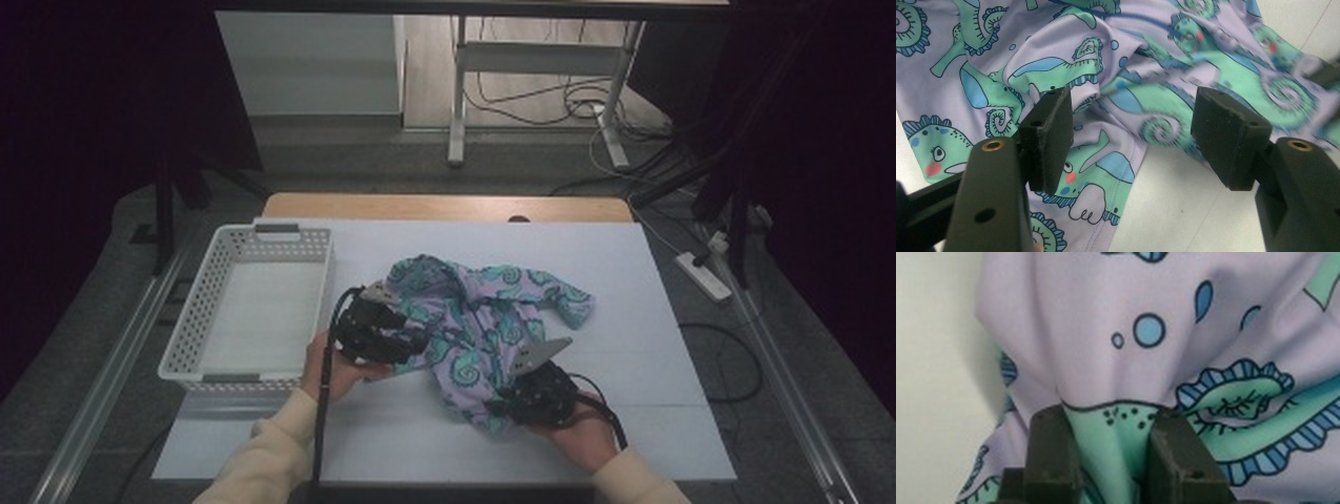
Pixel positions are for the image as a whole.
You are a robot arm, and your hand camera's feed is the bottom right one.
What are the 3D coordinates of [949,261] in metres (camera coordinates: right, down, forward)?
(-0.063, -0.043, 0.171)

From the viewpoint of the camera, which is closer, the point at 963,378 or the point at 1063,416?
the point at 1063,416

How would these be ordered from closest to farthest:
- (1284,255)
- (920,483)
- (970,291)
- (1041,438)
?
(1041,438) → (1284,255) → (920,483) → (970,291)

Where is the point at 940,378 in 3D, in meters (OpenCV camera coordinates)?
(-0.059, 0.000, 0.149)

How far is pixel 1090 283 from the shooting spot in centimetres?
9.4

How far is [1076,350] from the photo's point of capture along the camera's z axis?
0.092m

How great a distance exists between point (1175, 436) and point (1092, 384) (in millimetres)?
18

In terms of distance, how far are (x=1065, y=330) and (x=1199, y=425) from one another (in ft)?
0.137

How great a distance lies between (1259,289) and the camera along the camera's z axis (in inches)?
4.23

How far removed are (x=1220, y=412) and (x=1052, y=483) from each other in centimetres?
5.7

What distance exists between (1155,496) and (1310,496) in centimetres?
3.9

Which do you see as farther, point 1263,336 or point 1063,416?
point 1263,336

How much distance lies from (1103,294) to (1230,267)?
0.028 metres

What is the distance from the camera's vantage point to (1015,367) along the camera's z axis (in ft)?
0.369

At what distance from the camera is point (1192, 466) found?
0.252ft

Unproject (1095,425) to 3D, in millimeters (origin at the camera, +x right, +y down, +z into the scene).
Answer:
(-4, 9, 88)

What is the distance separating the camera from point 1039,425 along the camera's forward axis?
90 mm

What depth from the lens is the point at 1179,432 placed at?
87 mm

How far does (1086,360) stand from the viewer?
91 mm

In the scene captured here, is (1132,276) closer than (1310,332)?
Yes

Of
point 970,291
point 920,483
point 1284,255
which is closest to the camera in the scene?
point 1284,255

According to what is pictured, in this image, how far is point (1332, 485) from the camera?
0.102m
